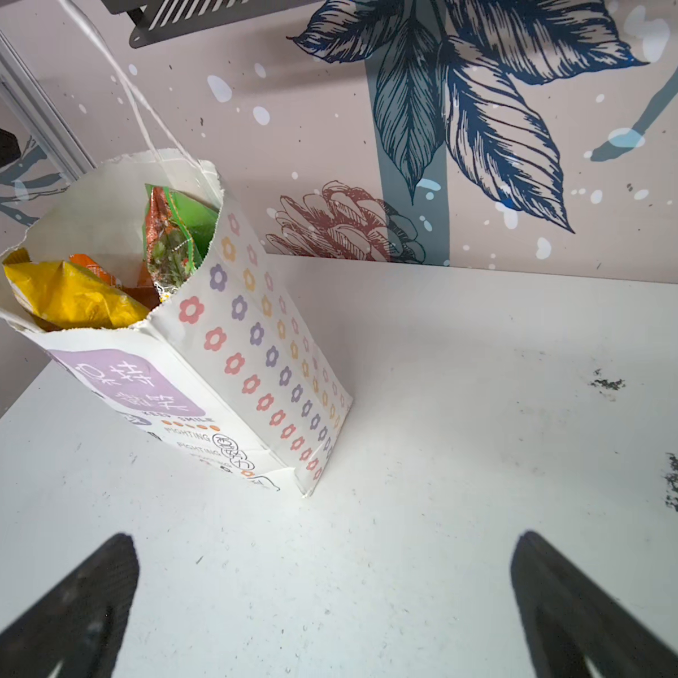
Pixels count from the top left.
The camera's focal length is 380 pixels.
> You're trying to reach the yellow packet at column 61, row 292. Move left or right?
Left.
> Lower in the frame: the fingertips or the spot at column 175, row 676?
The spot at column 175, row 676.
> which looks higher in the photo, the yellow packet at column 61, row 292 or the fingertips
The yellow packet at column 61, row 292.
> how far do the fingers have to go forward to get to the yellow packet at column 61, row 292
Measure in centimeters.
18.0 centimetres.
